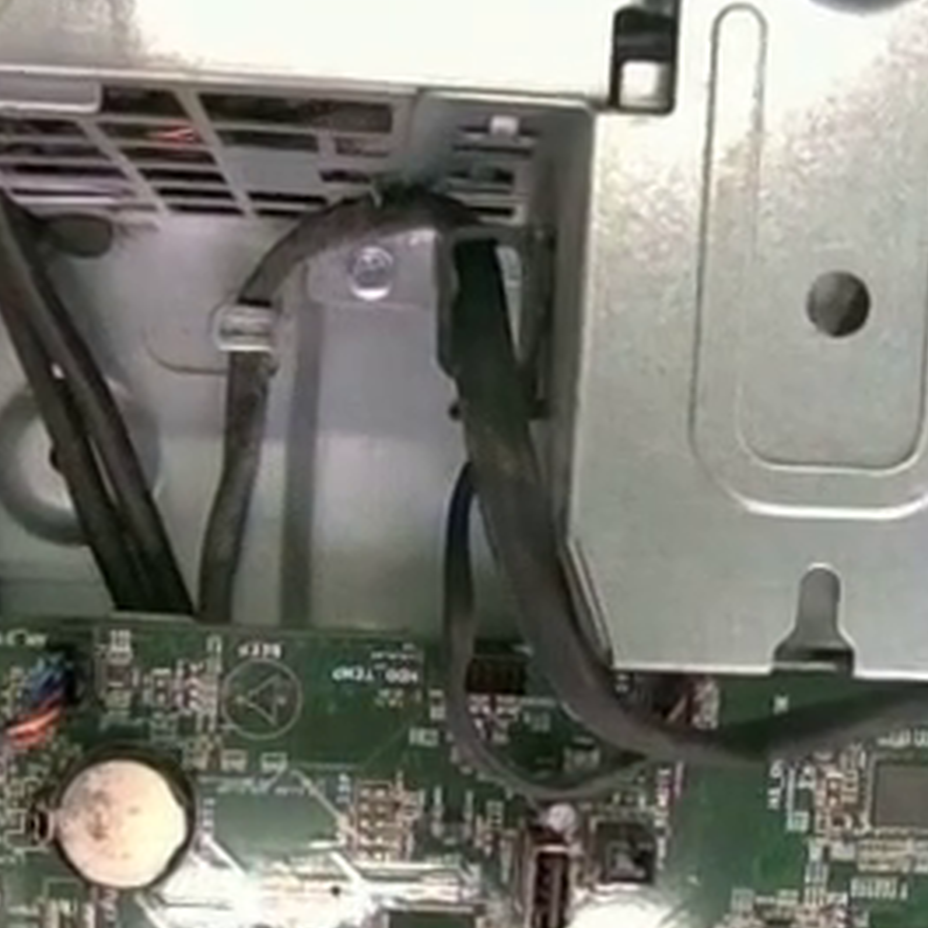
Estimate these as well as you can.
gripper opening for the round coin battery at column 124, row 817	2 centimetres
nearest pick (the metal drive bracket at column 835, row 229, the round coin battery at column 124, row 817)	the metal drive bracket
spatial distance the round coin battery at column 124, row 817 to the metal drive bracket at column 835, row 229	14 centimetres
